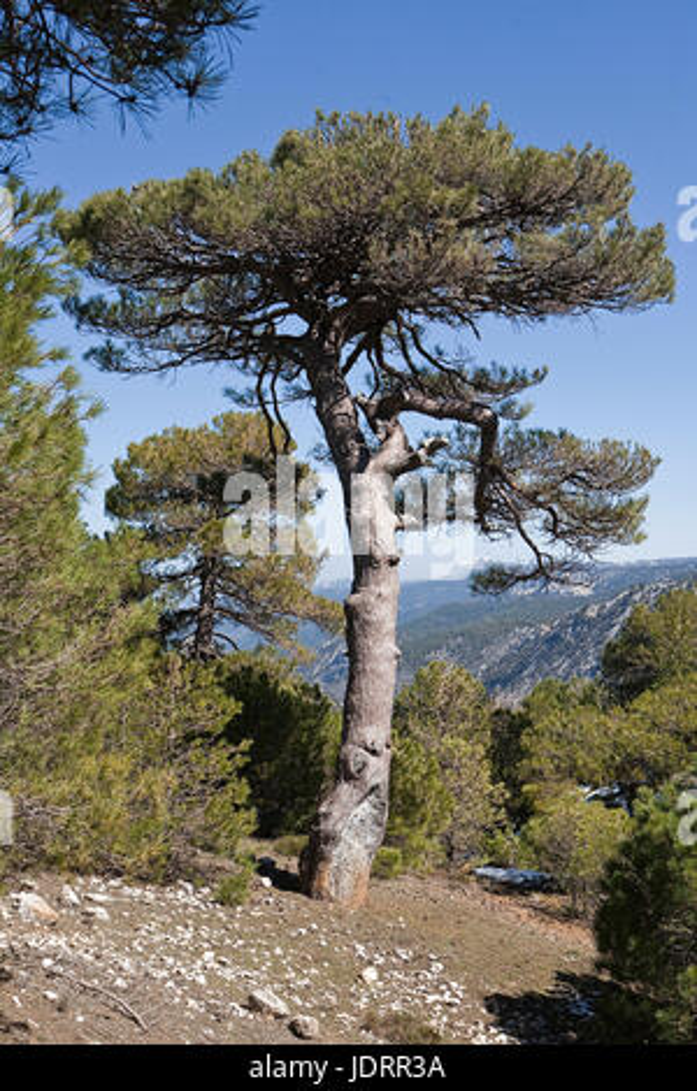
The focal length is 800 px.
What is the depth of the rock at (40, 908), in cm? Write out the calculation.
Opposite edges: (18, 902), (57, 914)
Physical span ≈ 26.3 cm
Span in the image = √((57 − 18)² + (914 − 902)²) = 41 px
Depth = focal length × physical span / span in the image = 800 × 26.3 / 41 = 513.2 cm
